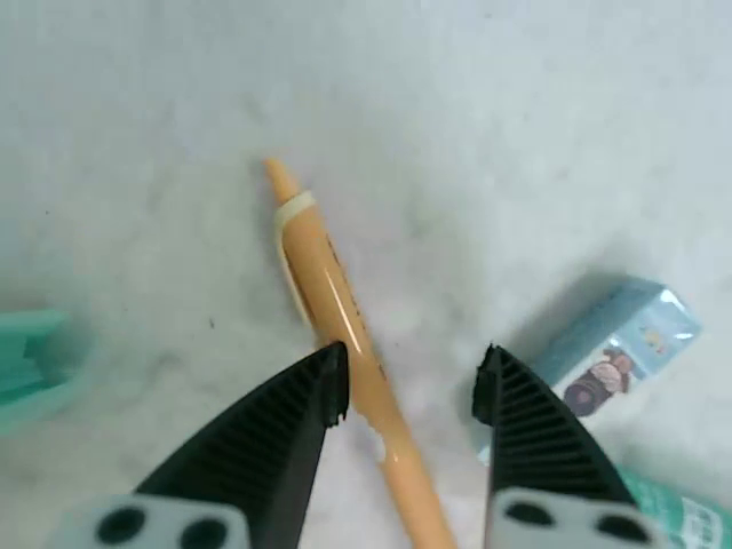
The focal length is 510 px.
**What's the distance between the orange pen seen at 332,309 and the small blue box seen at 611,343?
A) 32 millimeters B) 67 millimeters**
B)

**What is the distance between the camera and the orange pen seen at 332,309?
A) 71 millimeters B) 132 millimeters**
B)

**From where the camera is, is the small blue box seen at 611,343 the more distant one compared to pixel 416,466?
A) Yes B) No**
B)

